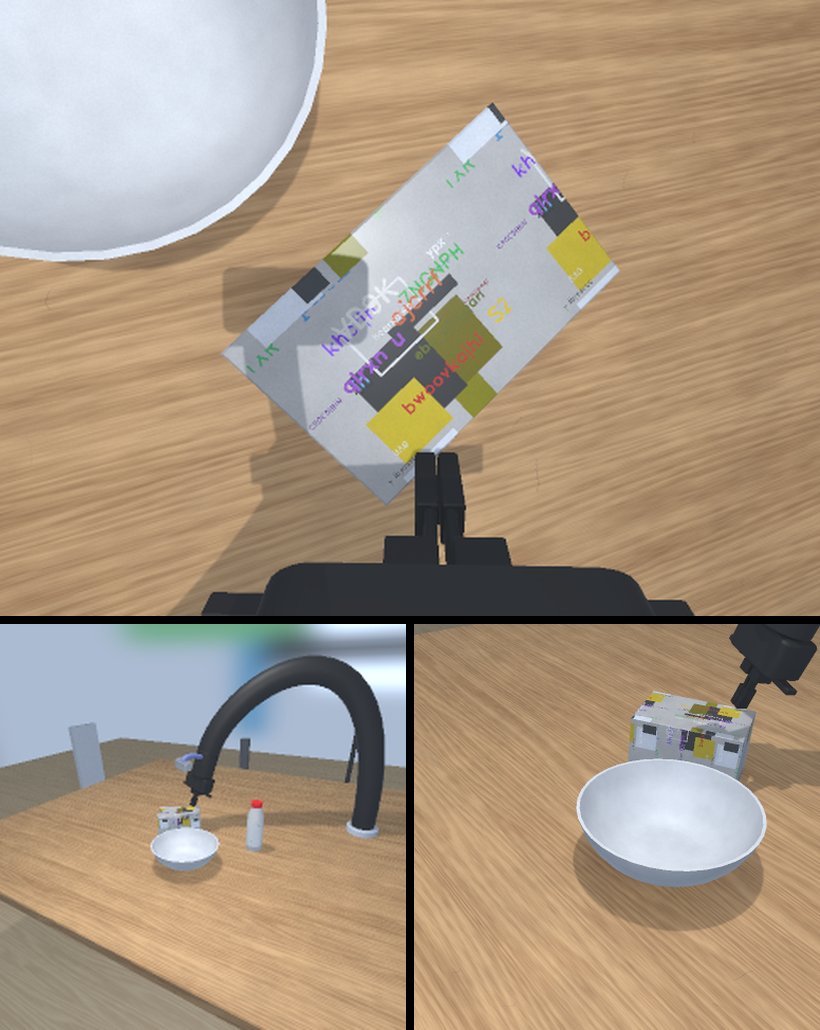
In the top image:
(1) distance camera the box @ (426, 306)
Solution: Around 14.7 centimeters
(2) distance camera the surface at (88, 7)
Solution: Around 17.7 centimeters
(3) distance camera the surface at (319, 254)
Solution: Around 21.1 centimeters
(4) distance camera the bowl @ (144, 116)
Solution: Around 18.6 centimeters
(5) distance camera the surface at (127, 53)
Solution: Around 18.2 centimeters
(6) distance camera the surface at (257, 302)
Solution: Around 20.7 centimeters
